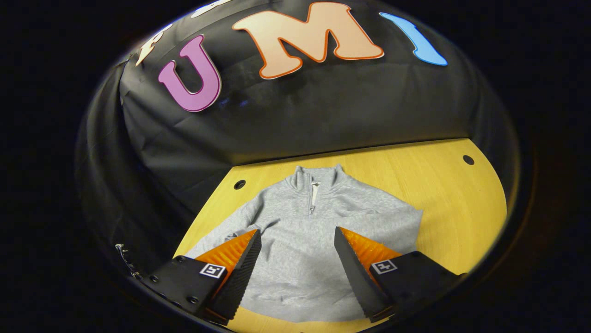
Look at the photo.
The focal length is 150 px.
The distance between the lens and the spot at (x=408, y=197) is 11.2 in.
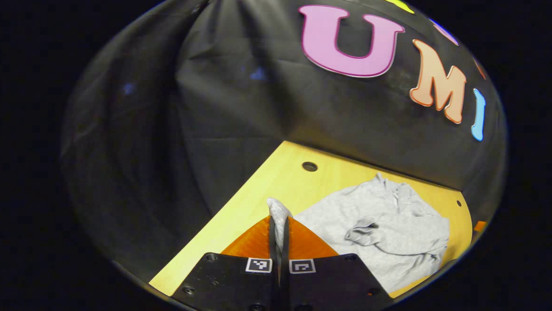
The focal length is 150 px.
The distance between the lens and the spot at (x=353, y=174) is 17.7 in.
